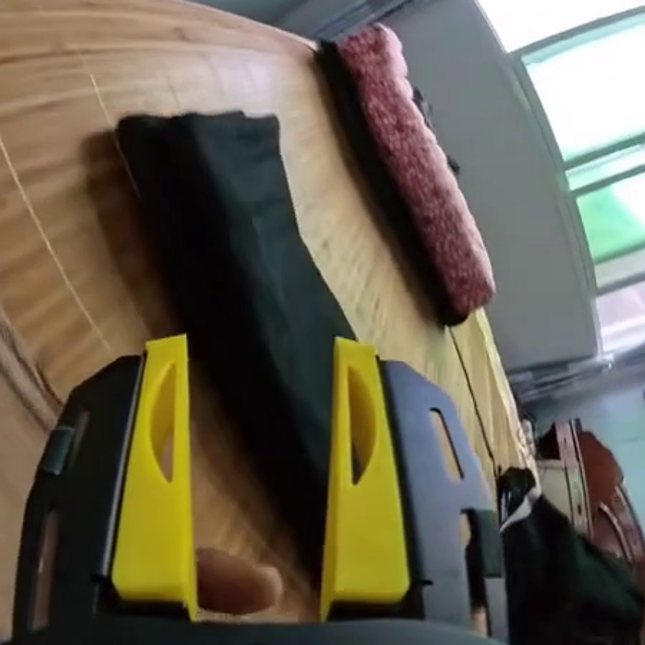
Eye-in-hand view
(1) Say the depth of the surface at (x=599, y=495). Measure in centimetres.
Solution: 212.2 centimetres, roughly.
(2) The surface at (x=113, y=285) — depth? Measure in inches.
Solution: Maybe 7.8 inches.
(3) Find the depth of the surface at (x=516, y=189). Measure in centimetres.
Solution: I'd estimate 245.0 centimetres.
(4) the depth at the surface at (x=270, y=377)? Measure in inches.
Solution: Maybe 9.8 inches.
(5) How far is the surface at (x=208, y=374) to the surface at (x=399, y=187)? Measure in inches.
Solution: They're about 26.4 inches apart.
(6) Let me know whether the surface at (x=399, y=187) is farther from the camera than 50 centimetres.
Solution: yes
